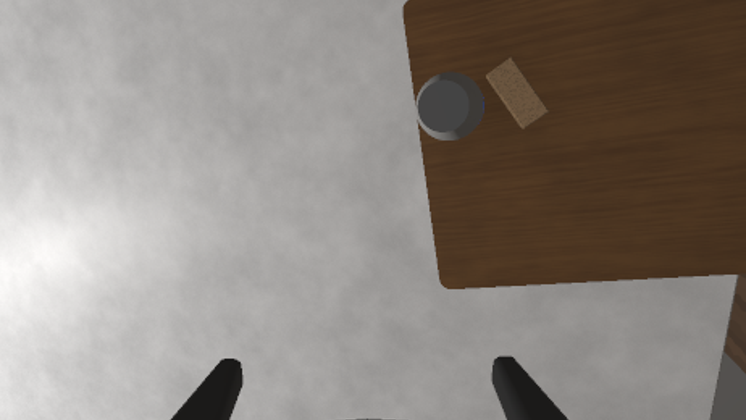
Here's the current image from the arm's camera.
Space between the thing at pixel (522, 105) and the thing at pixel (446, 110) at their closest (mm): 10 millimetres
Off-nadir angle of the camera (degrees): 19 deg
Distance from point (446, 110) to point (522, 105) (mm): 119 millimetres
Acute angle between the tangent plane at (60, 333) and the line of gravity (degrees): 90 deg
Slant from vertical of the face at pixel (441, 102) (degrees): 90 deg
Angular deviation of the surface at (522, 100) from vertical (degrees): 90 deg
